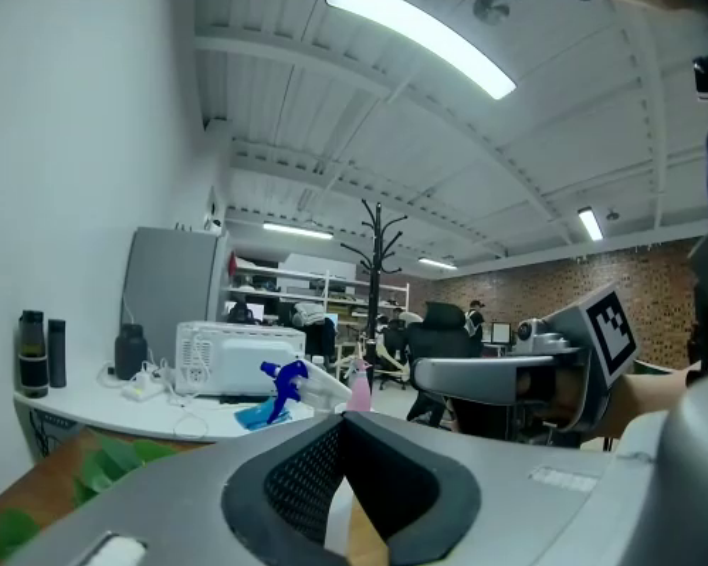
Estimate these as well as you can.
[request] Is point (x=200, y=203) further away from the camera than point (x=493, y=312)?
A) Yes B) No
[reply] B)
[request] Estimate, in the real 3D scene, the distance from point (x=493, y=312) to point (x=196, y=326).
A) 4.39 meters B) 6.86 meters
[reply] A)
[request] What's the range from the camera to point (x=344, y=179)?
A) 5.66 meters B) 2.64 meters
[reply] B)
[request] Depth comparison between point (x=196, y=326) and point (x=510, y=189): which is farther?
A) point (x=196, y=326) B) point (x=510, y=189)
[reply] B)
